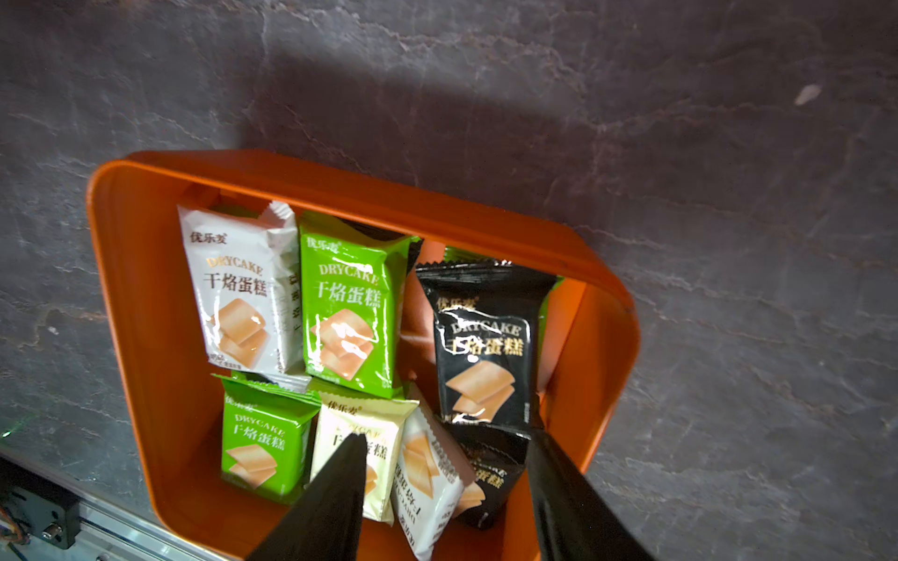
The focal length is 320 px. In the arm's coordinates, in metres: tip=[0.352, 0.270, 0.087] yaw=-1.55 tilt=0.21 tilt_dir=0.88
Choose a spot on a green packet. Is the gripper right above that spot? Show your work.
Green packet: at (353, 267)
Where the gripper would land: (461, 365)
Gap right in the image: about -0.047 m
Gap up in the image: about 0.039 m
Image right, in the arm's axes = (cos(yaw), sin(yaw)) = (cos(-1.55), sin(-1.55)) = (0.021, -1.000)
Image up, in the arm's axes = (-sin(yaw), cos(yaw)) = (1.000, 0.021)
Move = gap right * image right + gap up * image up = -0.047 * (0.021, -1.000) + 0.039 * (1.000, 0.021) = (0.038, 0.048) m
Goal = tip + move = (0.352, 0.270) + (0.038, 0.048) = (0.390, 0.318) m
Length of the move = sqrt(0.038^2 + 0.048^2) = 0.061 m
Lined up (within 0.02 m)? 0.061 >= 0.02, so no
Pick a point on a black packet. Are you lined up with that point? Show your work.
Black packet: at (484, 297)
Where the gripper would land: (461, 365)
Gap right in the image: about 0.008 m
Gap up in the image: about 0.030 m
Image right, in the arm's axes = (cos(yaw), sin(yaw)) = (cos(-1.55), sin(-1.55)) = (0.021, -1.000)
Image up, in the arm's axes = (-sin(yaw), cos(yaw)) = (1.000, 0.021)
Move = gap right * image right + gap up * image up = 0.008 * (0.021, -1.000) + 0.030 * (1.000, 0.021) = (0.030, -0.007) m
Goal = tip + move = (0.352, 0.270) + (0.030, -0.007) = (0.382, 0.263) m
Length of the move = sqrt(0.030^2 + (-0.007)^2) = 0.031 m
Lined up (within 0.02 m)? 0.031 >= 0.02, so no
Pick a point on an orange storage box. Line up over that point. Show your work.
Orange storage box: at (173, 392)
Where the gripper would land: (461, 365)
Gap right in the image: about -0.143 m
Gap up in the image: about -0.023 m
Image right, in the arm's axes = (cos(yaw), sin(yaw)) = (cos(-1.55), sin(-1.55)) = (0.021, -1.000)
Image up, in the arm's axes = (-sin(yaw), cos(yaw)) = (1.000, 0.021)
Move = gap right * image right + gap up * image up = -0.143 * (0.021, -1.000) + (-0.023) * (1.000, 0.021) = (-0.026, 0.143) m
Goal = tip + move = (0.352, 0.270) + (-0.026, 0.143) = (0.326, 0.413) m
Length of the move = sqrt((-0.026)^2 + 0.143^2) = 0.145 m
Lined up to begin with (within 0.02 m)? 0.145 >= 0.02, so no
